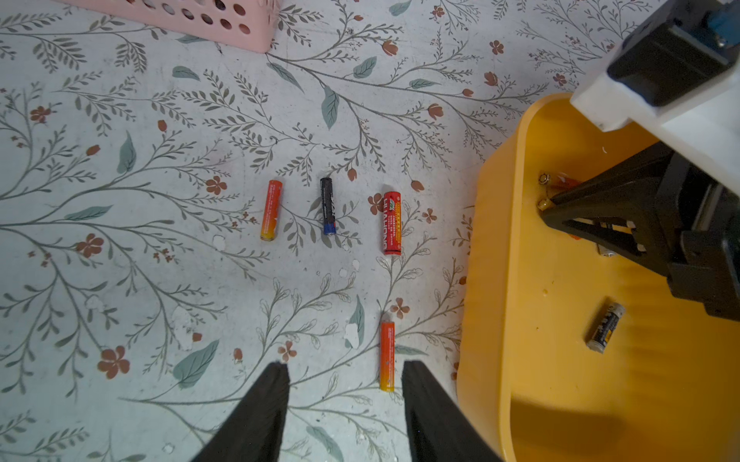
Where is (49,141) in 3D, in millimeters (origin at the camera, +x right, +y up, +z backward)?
(-226, 61, -192)

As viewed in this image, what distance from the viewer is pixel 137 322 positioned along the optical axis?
175 millimetres

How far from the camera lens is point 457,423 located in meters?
0.064

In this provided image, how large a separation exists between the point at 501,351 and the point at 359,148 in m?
0.171

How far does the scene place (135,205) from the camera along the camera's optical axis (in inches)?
7.51

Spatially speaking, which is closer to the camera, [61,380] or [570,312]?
[61,380]

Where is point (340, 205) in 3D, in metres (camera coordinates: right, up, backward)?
(-0.010, 0.018, -0.212)

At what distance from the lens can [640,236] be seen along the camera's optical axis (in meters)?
0.150

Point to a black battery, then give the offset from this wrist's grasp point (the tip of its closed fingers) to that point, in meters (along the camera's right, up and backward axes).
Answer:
[605, 327], offset (0.198, -0.022, -0.106)

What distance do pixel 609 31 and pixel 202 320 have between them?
1.610ft

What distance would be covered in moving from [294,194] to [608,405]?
287mm

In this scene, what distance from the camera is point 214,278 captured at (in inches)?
7.37

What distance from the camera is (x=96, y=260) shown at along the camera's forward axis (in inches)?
7.07

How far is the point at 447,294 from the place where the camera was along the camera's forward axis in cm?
20.7

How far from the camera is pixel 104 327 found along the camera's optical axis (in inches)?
6.75

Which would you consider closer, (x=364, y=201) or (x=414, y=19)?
(x=364, y=201)

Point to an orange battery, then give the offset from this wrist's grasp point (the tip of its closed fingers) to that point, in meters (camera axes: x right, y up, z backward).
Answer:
(387, 356), offset (0.025, -0.034, -0.087)

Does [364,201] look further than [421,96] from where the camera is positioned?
No

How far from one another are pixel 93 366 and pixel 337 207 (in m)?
0.188
